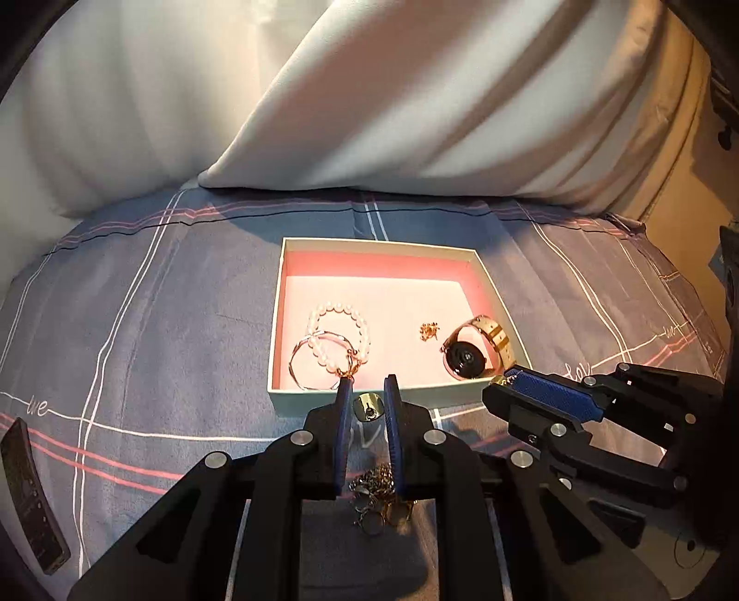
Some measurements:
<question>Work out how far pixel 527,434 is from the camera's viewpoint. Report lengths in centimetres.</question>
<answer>around 9.9 cm</answer>
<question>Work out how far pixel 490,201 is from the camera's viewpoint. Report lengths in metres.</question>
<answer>around 0.452 m</answer>
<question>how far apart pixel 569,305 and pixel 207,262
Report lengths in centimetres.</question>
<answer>around 46.0 cm</answer>
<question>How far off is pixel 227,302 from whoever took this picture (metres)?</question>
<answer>around 0.252 m</answer>
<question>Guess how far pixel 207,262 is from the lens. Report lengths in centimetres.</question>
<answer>around 28.4 cm</answer>
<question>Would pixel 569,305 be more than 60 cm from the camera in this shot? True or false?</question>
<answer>false</answer>
